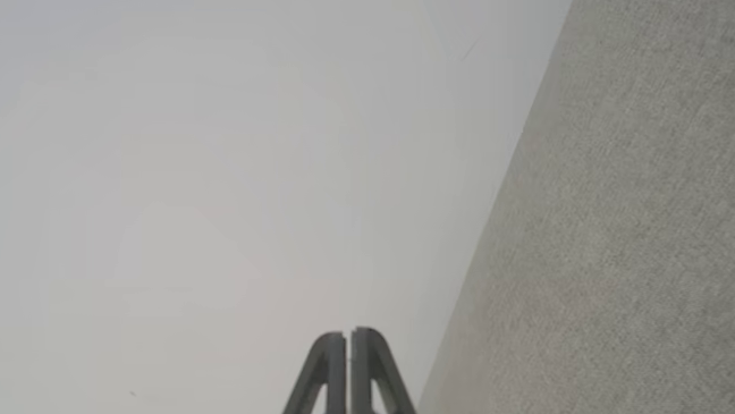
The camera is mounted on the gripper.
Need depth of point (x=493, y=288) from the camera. About 39.3 centimeters.
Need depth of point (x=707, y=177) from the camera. About 21.0 centimeters.
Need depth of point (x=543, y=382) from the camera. About 29.5 centimeters.
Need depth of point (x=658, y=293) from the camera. About 22.2 centimeters.
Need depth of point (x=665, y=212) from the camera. About 22.9 centimeters.
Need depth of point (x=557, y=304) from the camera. About 29.7 centimeters.
